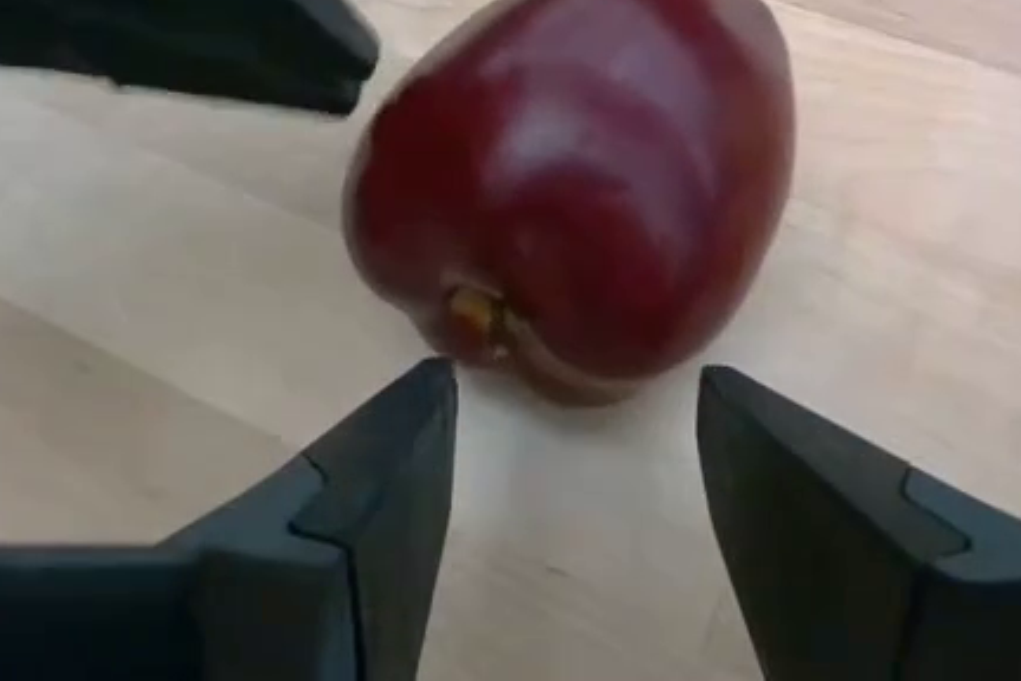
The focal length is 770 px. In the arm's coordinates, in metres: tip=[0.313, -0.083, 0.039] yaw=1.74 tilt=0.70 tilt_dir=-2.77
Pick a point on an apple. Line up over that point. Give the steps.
Apple: pixel (577, 161)
Going straight down, the gripper lands at: (597, 400)
Error right in the picture ≈ 0.000 m
Error up in the picture ≈ 0.030 m
Picture right, in the arm's axes = (cos(yaw), sin(yaw)) = (cos(1.74), sin(1.74)) = (-0.168, 0.986)
Picture up, in the arm's axes = (-sin(yaw), cos(yaw)) = (-0.986, -0.168)
Move = error right · picture right + error up · picture up = 0.000 · (-0.168, 0.986) + 0.030 · (-0.986, -0.168) = (-0.030, -0.005) m
Goal = tip + move = (0.313, -0.083) + (-0.030, -0.005) = (0.283, -0.088) m
Distance to move = √((-0.030)² + (-0.005)²) = 0.030 m
Lined up already (within 0.02 m)? 0.030 ≥ 0.02, so no
